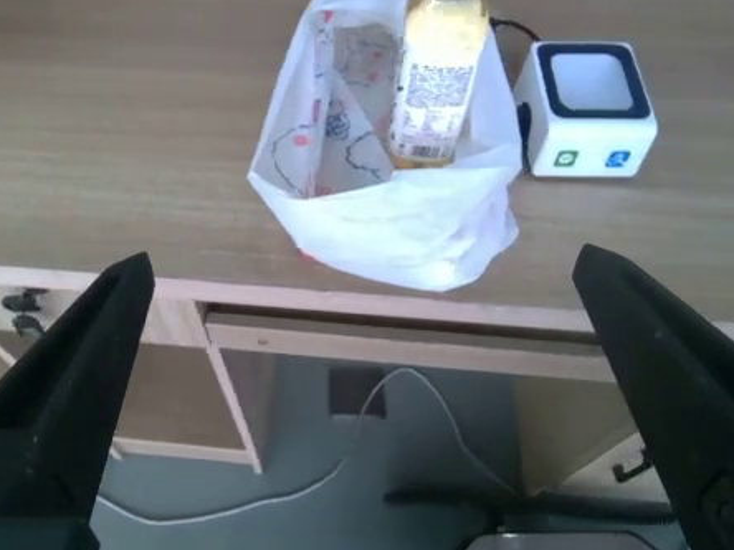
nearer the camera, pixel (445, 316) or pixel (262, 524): pixel (445, 316)
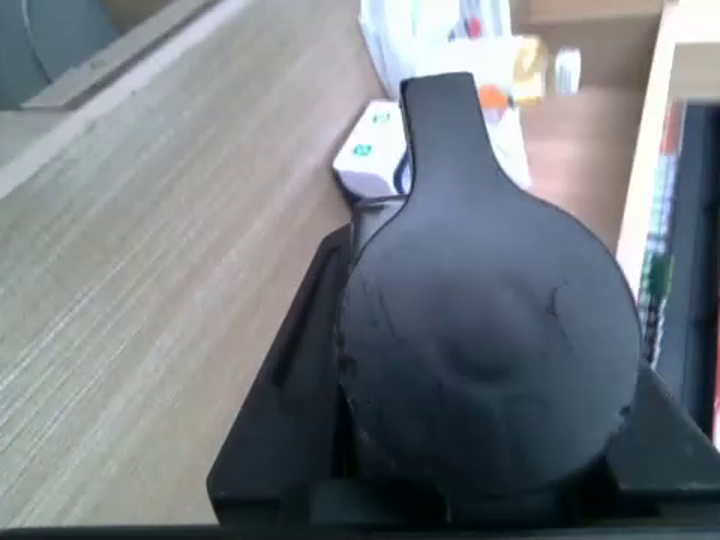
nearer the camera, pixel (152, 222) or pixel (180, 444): pixel (152, 222)
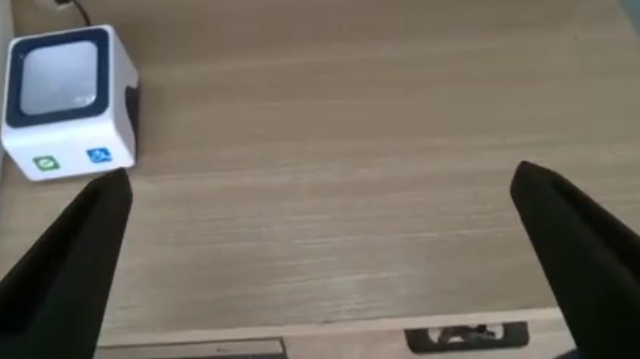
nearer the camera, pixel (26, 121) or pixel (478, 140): pixel (26, 121)
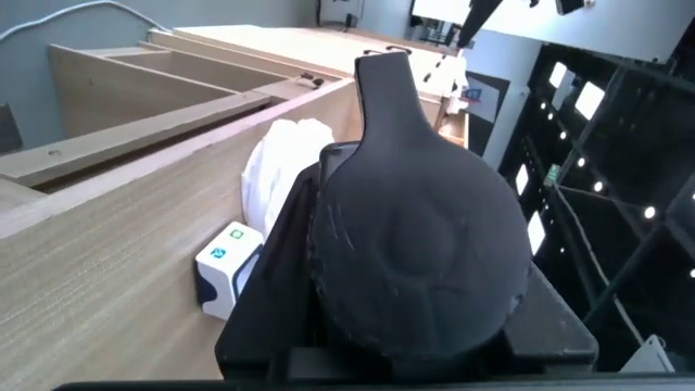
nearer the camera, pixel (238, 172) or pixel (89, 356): pixel (89, 356)
